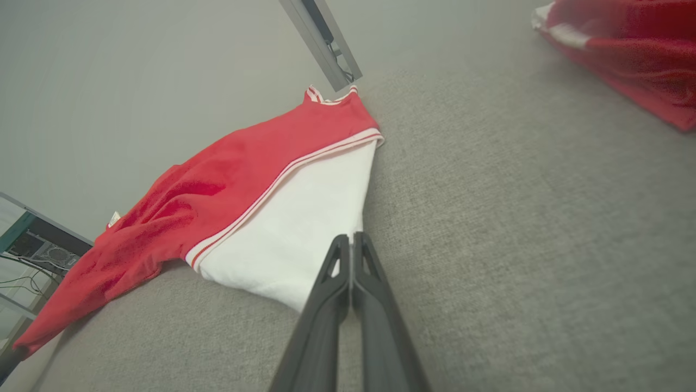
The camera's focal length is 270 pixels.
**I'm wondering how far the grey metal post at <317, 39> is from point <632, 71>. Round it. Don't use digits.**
Fifty-six centimetres

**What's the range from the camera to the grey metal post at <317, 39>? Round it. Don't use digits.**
Fifty-four centimetres

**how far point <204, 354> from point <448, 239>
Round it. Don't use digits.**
Fifteen centimetres

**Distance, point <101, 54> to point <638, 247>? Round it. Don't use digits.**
Eighty-three centimetres

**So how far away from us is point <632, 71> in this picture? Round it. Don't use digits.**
Eleven centimetres

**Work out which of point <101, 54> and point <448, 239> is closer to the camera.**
Point <448, 239>

